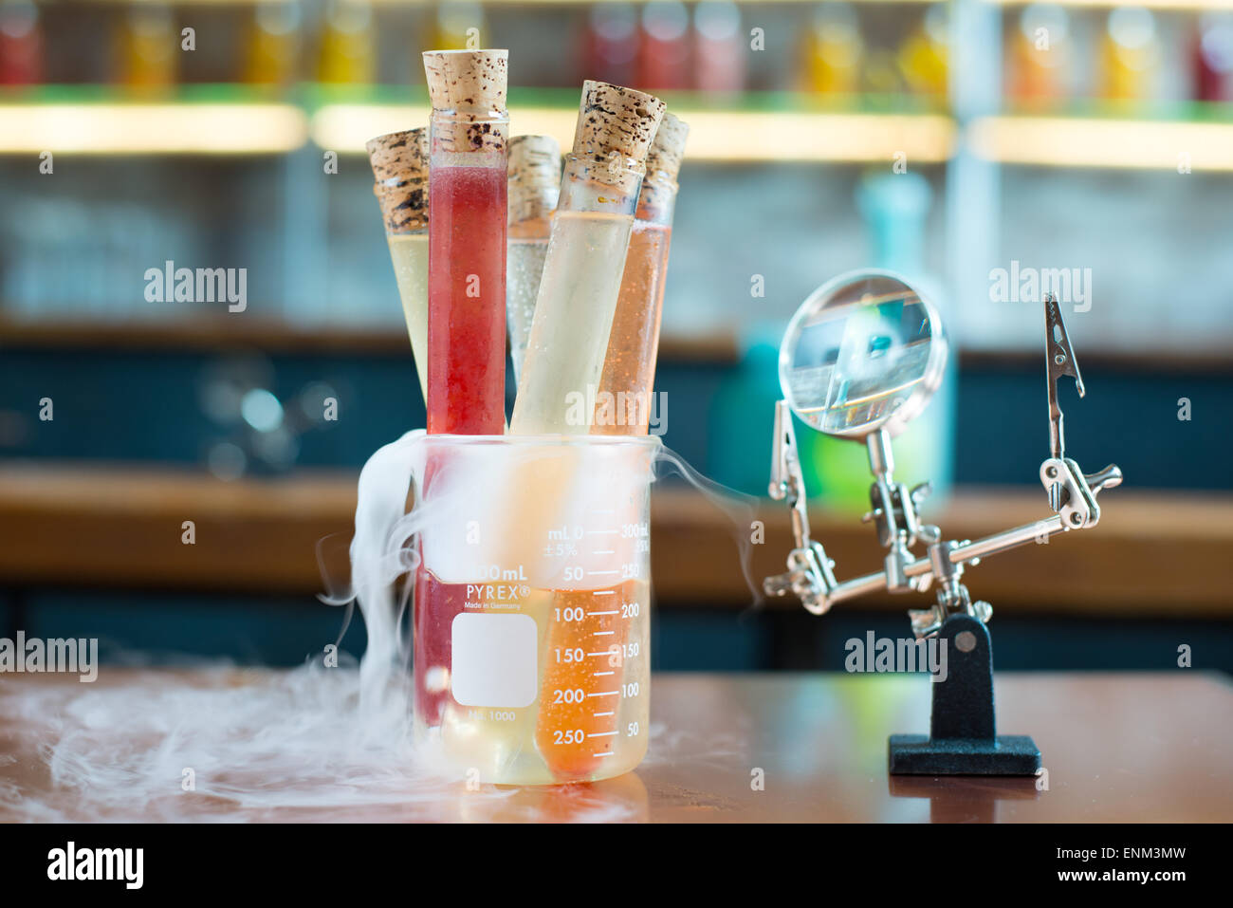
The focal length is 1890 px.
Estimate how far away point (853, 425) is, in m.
0.647
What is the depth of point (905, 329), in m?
0.645
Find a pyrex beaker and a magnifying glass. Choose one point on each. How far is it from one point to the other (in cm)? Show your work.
Pyrex beaker: pixel (534, 604), depth ≈ 61.1 cm
Magnifying glass: pixel (862, 356), depth ≈ 64.9 cm
Offset in the image plane ≈ 13.8 cm
Depth offset = 64.9 - 61.1 = 3.8 cm
Total distance = √(offset in the image plane² + depth offset²) = √(13.8² + 3.8²) = 14.3 cm
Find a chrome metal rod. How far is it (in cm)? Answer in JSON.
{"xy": [957, 557], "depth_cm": 63.6}
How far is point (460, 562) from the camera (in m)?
0.613
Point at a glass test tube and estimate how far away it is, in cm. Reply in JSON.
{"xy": [461, 307], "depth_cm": 62.2}
